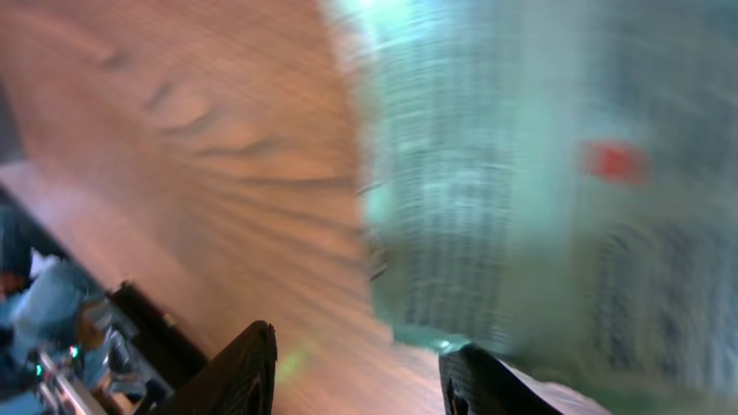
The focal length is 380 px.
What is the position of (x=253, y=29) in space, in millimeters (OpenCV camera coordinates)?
(-35, -55, 116)

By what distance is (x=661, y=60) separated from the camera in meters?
0.07

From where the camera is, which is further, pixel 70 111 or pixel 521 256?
pixel 70 111

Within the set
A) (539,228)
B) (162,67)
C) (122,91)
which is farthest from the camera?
(122,91)

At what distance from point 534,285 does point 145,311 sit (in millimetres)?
296

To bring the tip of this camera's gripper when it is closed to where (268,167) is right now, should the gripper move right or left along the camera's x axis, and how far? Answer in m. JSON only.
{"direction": "left", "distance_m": 0.036}

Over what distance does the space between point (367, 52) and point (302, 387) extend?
173mm

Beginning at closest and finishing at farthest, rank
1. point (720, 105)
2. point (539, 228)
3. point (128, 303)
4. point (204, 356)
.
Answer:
1. point (720, 105)
2. point (539, 228)
3. point (204, 356)
4. point (128, 303)

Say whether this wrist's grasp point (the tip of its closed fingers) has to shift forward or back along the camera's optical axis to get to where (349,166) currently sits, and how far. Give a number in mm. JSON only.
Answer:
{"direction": "forward", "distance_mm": 22}

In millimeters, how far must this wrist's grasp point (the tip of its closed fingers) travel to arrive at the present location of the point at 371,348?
57

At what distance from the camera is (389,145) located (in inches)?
4.12

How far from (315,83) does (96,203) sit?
0.804 ft

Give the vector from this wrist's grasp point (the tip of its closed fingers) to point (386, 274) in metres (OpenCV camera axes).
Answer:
(0.007, -0.012, 0.030)

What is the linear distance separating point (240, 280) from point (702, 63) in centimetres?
18.5

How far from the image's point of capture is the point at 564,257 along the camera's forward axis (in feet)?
0.30

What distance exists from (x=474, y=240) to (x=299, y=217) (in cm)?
6.7

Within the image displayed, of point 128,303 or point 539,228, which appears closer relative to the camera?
point 539,228

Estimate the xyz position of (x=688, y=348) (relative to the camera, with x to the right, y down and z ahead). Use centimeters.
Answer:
(7.1, 3.2, 8.2)

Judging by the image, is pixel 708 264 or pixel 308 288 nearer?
pixel 708 264

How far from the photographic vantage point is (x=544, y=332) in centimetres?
10.1

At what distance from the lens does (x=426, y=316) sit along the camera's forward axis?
0.12 m

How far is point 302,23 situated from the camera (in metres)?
0.10

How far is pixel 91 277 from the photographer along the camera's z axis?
36.7 centimetres

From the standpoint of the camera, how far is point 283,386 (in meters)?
0.21

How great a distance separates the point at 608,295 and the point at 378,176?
0.216ft

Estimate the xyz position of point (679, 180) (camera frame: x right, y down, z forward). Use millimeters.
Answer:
(61, -5, 71)

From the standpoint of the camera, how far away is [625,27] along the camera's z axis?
0.217 feet
